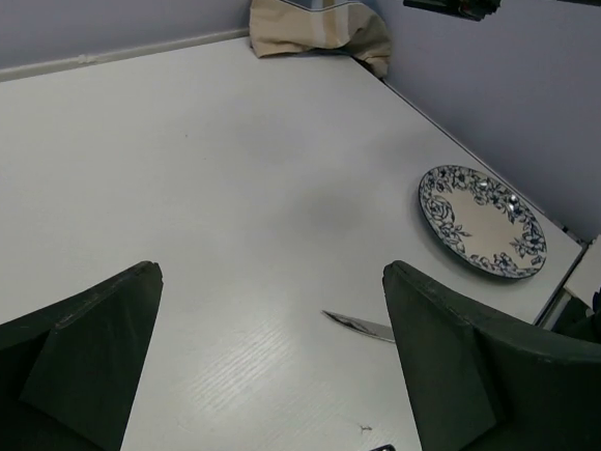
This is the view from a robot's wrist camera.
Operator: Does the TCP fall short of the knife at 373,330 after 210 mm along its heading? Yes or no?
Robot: no
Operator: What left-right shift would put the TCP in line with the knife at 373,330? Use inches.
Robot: right by 4.1
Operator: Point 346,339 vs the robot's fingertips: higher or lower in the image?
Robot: lower
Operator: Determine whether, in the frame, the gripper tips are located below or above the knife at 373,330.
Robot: above
